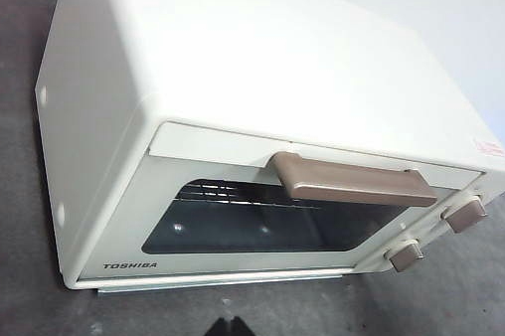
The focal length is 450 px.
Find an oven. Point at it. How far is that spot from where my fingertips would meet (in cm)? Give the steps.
Where the fingertips would meet: at (233, 329), depth ≈ 12.3 cm
Oven: at (233, 102), depth ≈ 23.8 cm
Forward = object depth − fingertip depth = 23.8 − 12.3 = 11.5 cm
Right of the fingertips ≈ 0.1 cm
Down from the fingertips ≈ -9.2 cm
Distance = √(forward² + right² + down²) = √(11.5² + 0.1² + (-9.2)²) = 14.7 cm
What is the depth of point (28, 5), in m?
0.54
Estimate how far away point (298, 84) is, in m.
0.29
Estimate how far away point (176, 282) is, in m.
0.38
